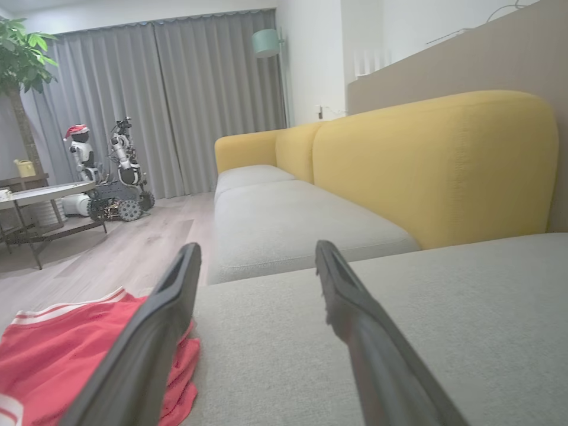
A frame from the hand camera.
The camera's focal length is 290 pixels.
Question: Okay, the spot at pixel (152, 167) versus the spot at pixel (187, 388): which one's closer to the camera? Reply in plain English.
Answer: Weighing the spot at pixel (152, 167) against the spot at pixel (187, 388) for camera distance, the nearer is the spot at pixel (187, 388).

Question: Do you think the spot at pixel (273, 278) or the spot at pixel (337, 188) is closer to the camera? Reply in plain English.
Answer: Of the spot at pixel (273, 278) and the spot at pixel (337, 188), the one in front from the camera's view is the spot at pixel (273, 278).

Question: Check if the spot at pixel (307, 335) is closer to camera than the spot at pixel (399, 276). Return a boolean.
Answer: true

